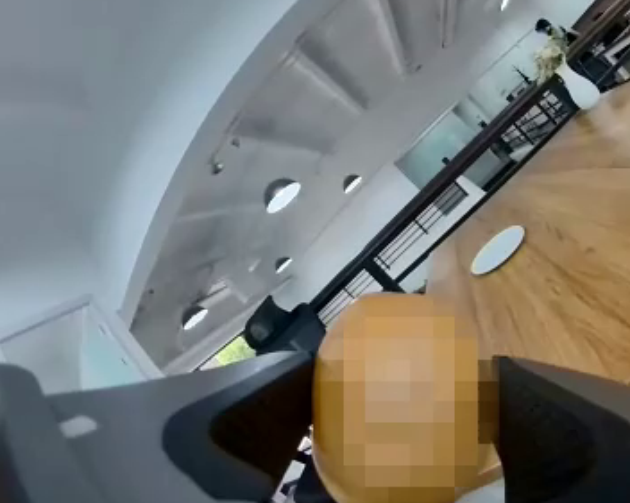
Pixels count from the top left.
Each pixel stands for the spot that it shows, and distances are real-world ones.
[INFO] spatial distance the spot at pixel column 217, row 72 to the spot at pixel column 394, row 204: 5.2 meters
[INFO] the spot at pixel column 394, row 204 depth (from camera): 6.0 meters
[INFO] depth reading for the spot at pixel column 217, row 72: 1.4 meters
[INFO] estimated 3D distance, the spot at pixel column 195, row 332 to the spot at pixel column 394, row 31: 7.2 meters
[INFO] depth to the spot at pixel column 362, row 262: 1.3 meters
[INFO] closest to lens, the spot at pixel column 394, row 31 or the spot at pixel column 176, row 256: the spot at pixel column 394, row 31
